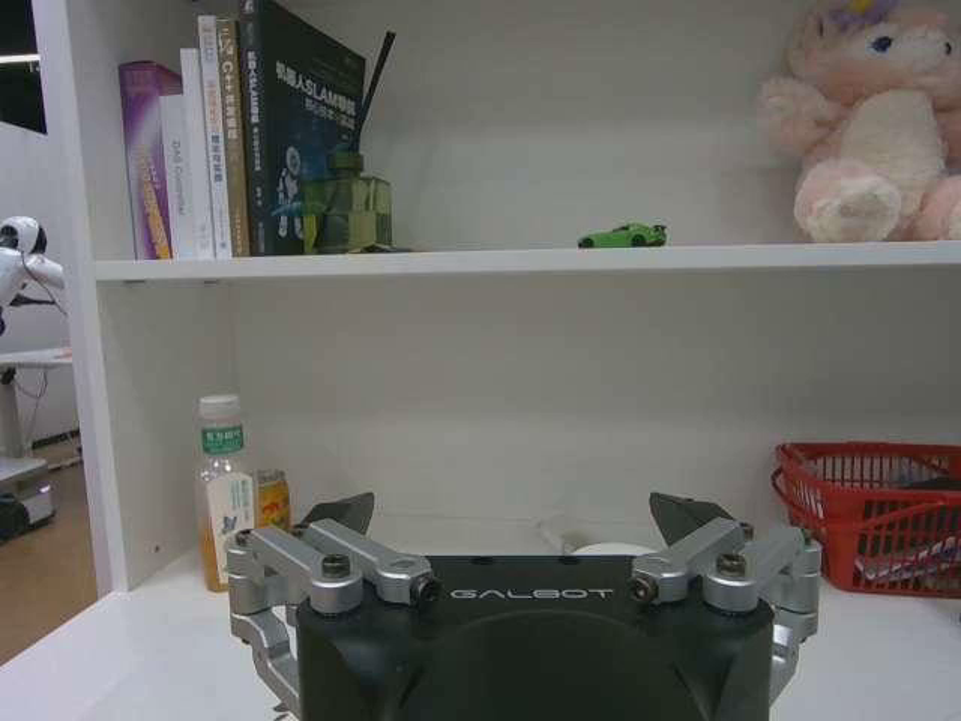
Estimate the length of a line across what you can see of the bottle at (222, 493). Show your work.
Actual span ≈ 5.8 cm
Opposite edges: (195, 493), (254, 493)
Span in pixels = 254 − 195 = 59 px
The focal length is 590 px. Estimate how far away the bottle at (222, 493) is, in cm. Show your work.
Depth = focal length × actual span / span in pixels = 590 × 5.8 / 59 = 58.0 cm
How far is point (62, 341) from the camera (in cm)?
406.2
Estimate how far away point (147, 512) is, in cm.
65.1
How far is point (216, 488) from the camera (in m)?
0.60
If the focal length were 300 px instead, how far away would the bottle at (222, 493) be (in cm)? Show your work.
Depth = focal length × actual span / span in pixels = 300 × 5.8 / 59 = 29.5 cm
